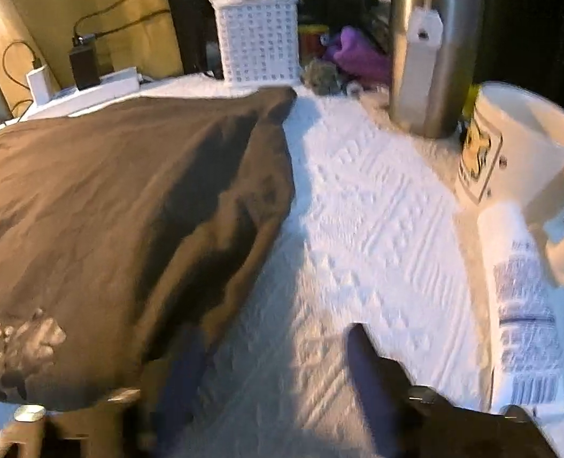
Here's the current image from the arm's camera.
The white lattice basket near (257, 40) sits 0.347 m from the camera.
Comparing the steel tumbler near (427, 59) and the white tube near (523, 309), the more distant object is the steel tumbler.
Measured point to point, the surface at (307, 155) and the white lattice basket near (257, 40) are 0.193 m apart.
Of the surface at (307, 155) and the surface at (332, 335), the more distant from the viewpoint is the surface at (307, 155).
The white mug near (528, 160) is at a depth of 0.149 m.
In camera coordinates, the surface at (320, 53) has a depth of 0.432 m.
